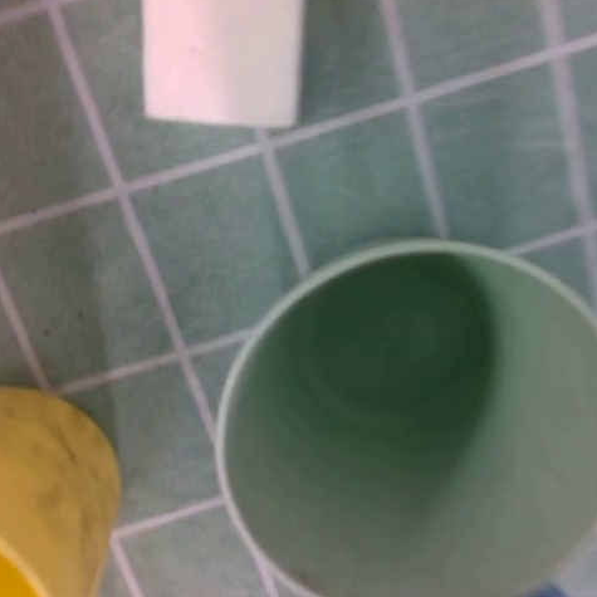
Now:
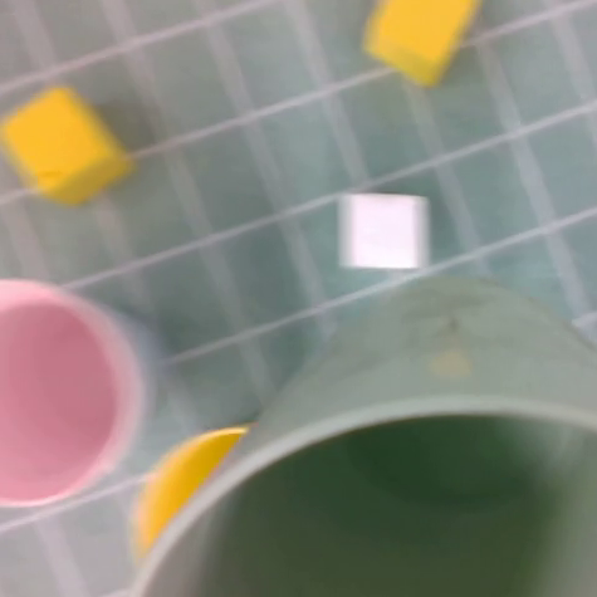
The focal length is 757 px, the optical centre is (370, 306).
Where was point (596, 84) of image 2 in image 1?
out of view
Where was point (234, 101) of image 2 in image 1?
out of view
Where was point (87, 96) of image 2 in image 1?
out of view
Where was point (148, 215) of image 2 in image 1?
out of view
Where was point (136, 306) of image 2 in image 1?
out of view
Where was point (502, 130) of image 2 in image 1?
out of view
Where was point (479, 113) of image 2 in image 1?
out of view
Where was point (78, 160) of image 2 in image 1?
out of view
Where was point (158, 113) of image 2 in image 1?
out of view
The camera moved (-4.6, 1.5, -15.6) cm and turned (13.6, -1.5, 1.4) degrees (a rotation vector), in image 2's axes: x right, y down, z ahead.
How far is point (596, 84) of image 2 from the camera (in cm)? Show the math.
Same point in image 1: out of view, so can't triangulate
Depth ≈ 39.8 cm
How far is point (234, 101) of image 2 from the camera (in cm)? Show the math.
Same point in image 1: out of view, so can't triangulate
Depth ≈ 37.5 cm
